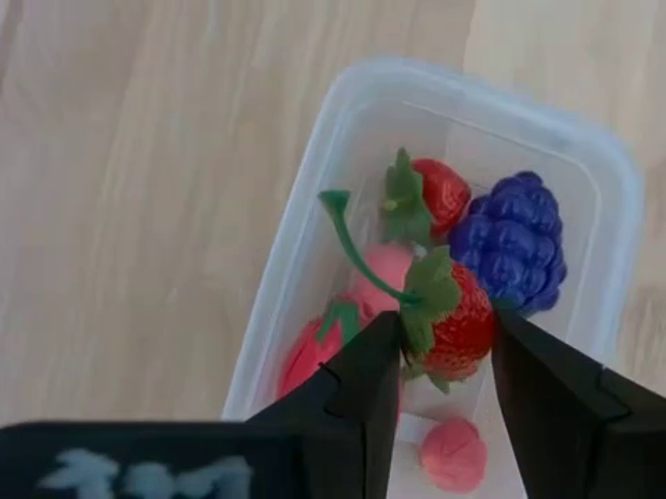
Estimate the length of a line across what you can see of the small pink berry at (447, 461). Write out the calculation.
Actual size ≈ 2.5 cm
Endpoints: (428, 473), (481, 441)
Apparent size = sqrt((481 - 428)^2 + (473 - 441)^2) = 62 px
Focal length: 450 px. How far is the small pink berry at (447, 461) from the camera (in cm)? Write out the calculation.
Depth = focal length * actual size / apparent size = 450 * 2.5 / 62 = 18.1 cm
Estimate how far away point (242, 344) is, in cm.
19.2
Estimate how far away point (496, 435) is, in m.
0.199
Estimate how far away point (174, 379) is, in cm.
18.8
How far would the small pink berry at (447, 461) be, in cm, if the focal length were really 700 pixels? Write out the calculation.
Depth = focal length * actual size / apparent size = 700 * 2.5 / 62 = 28.2 cm
